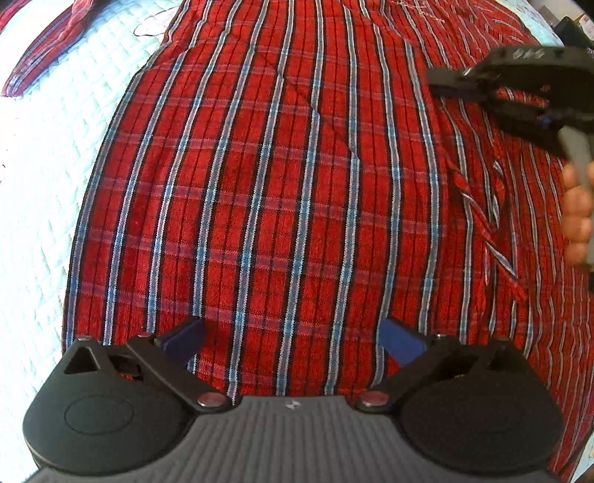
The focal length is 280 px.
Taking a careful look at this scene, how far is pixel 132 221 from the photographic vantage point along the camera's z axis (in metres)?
0.140

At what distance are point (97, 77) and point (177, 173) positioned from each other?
15.5 cm

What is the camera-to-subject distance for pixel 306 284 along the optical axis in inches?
5.53

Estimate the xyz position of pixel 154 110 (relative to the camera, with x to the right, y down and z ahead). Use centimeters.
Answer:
(-9.4, -9.4, 15.1)

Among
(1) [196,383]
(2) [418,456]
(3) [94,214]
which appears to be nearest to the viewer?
(2) [418,456]

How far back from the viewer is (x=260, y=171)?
5.82 inches

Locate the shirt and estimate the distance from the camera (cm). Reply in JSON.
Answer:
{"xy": [282, 178], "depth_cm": 14.8}

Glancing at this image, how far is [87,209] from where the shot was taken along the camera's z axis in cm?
13.6

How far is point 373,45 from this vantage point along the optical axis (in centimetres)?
17.7

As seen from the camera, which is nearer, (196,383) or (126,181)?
(196,383)

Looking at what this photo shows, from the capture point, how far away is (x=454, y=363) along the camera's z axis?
7.5 cm

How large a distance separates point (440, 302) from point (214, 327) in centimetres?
12.8

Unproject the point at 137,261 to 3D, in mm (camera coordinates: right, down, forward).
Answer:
(-87, 7, 137)

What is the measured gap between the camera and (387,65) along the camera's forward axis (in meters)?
0.172

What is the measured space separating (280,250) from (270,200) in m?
0.028

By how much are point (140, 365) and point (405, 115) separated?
20.0 cm

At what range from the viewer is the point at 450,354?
0.075m

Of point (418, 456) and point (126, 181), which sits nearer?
point (418, 456)
